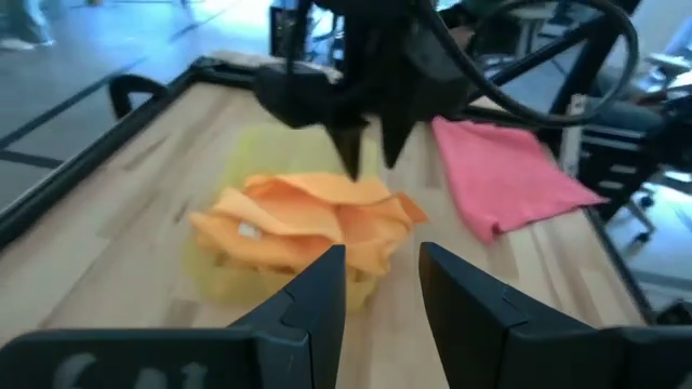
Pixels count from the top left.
[request] What's the camera's distance to the orange cloth at (273,225)? Give it in centimetres.
[reply] 32.8
[request] Is the orange cloth at (273,225) to the gripper's left or to its right?
[reply] left
